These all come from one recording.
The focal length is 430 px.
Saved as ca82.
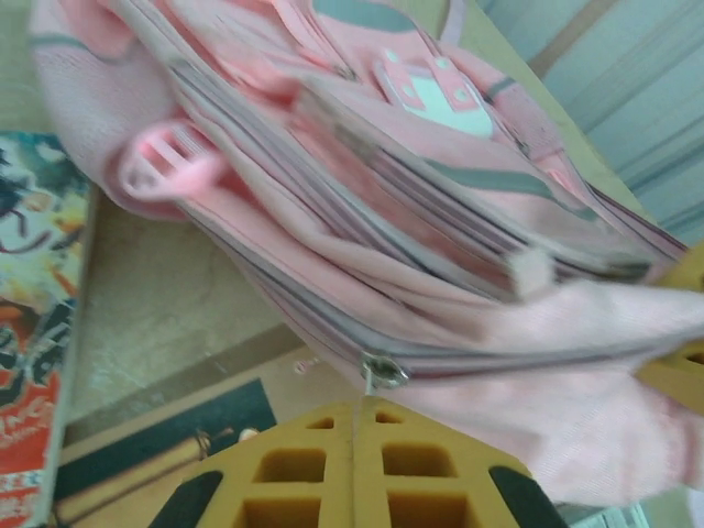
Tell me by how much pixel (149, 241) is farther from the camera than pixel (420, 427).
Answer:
20 cm.
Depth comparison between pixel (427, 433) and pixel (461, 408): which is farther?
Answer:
Pixel (461, 408).
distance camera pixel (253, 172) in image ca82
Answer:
14 cm.
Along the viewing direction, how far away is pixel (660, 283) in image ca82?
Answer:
14 cm.
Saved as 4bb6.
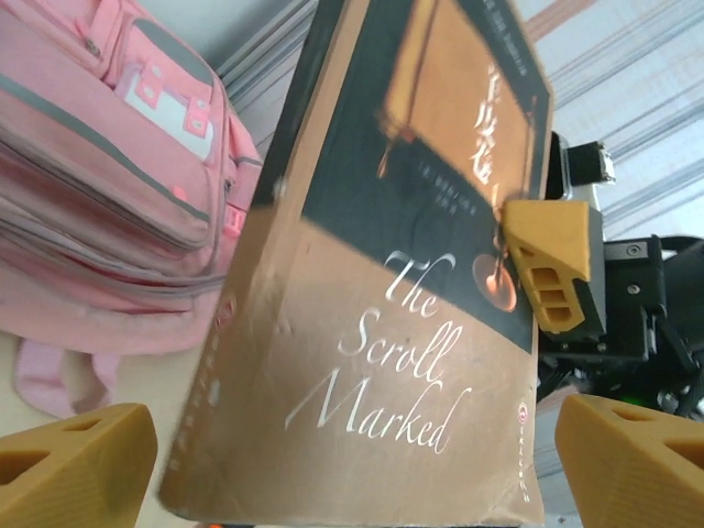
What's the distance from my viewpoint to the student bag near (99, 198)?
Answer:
31 cm.
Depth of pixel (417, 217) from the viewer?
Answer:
12 cm.
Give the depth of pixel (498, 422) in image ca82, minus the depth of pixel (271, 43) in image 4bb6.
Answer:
-63 cm.
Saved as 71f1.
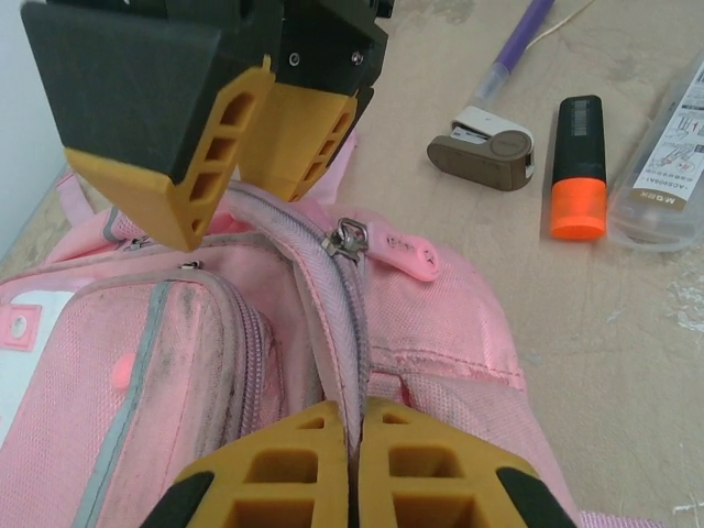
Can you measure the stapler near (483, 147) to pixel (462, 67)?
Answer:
12 cm.
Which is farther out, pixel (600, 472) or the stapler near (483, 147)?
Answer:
The stapler near (483, 147).
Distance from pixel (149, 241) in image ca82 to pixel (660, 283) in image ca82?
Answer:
27 cm.
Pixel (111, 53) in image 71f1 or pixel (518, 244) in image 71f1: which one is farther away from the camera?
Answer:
Pixel (518, 244) in image 71f1.
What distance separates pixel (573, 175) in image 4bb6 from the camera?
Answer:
24 cm.
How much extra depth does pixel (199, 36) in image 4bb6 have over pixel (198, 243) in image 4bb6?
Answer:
36 cm.
